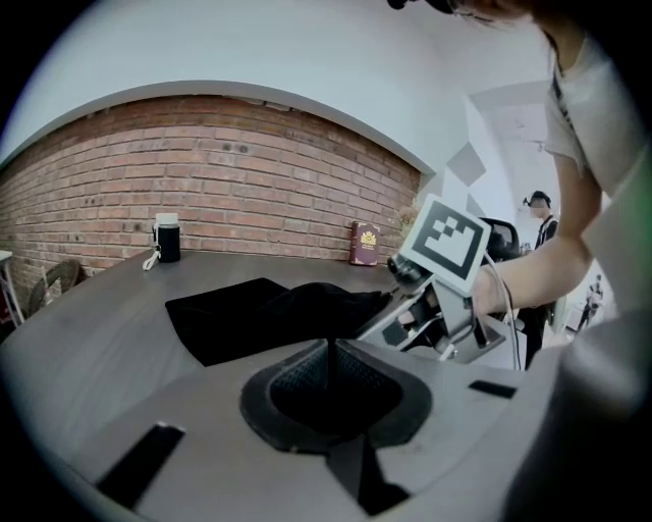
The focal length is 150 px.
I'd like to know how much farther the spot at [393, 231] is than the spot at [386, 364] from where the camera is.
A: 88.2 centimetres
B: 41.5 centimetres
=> A
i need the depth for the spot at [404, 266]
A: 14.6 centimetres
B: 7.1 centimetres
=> A
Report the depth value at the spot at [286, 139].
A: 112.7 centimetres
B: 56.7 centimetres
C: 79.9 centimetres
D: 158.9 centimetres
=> B
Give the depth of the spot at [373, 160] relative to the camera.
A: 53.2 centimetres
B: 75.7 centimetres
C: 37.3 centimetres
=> B
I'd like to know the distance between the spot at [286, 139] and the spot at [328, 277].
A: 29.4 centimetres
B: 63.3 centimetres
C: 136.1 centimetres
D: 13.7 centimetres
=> B
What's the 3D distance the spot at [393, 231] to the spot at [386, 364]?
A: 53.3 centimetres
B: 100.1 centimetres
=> B
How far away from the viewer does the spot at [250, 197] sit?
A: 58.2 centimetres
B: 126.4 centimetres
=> A
